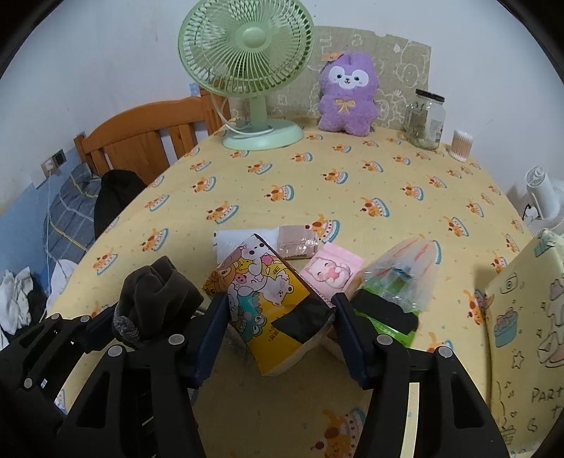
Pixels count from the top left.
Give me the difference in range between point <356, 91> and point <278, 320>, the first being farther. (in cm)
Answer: 26.2
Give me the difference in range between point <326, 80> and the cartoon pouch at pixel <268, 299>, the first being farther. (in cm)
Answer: 27.9
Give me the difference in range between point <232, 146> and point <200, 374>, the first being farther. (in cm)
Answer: 33.0
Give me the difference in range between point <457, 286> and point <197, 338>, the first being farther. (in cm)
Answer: 7.8
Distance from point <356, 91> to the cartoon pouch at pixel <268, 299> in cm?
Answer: 46.7
